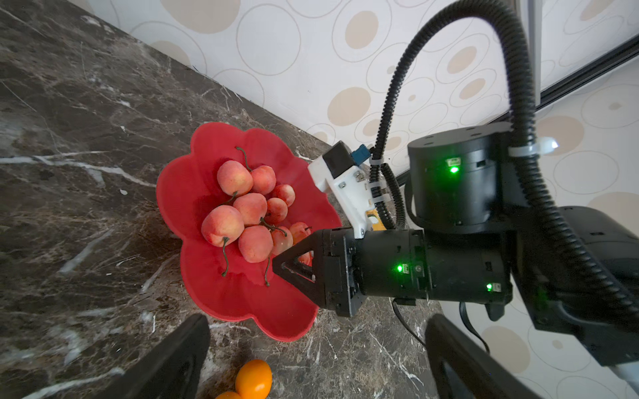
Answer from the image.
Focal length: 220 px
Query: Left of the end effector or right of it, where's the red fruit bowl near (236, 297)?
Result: left
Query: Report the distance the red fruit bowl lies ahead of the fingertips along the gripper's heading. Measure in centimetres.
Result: 9.6
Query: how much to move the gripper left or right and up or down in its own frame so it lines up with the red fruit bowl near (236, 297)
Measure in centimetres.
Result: 8.0 to the left and 9.5 down
